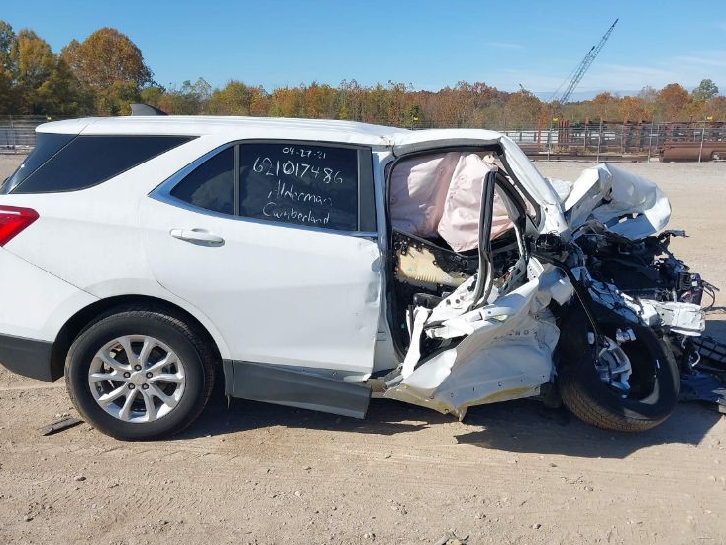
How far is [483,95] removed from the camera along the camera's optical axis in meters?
64.3

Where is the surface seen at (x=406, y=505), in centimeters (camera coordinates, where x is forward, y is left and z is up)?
(349, -23, -123)

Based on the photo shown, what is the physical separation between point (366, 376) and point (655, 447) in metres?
1.88

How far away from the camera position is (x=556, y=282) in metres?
4.03

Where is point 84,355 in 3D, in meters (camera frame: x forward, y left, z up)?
(3.89, 1.64, -0.49)

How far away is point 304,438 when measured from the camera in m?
4.18

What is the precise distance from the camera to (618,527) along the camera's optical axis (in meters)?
3.36

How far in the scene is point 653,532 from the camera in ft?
10.9

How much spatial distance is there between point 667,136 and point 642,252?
39746 mm

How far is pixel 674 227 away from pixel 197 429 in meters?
10.3

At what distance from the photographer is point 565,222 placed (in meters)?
4.06

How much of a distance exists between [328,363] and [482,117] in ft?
160

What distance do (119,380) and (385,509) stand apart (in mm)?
1760

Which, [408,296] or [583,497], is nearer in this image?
[583,497]

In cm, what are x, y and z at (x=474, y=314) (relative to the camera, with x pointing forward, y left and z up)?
(372, -62, -24)

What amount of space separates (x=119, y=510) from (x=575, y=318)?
2.95m

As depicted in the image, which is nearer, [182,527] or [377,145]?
[182,527]

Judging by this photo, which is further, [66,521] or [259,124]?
[259,124]

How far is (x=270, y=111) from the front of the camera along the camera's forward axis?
169 ft

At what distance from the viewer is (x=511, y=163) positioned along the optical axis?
13.5 feet

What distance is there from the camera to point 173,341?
3892mm
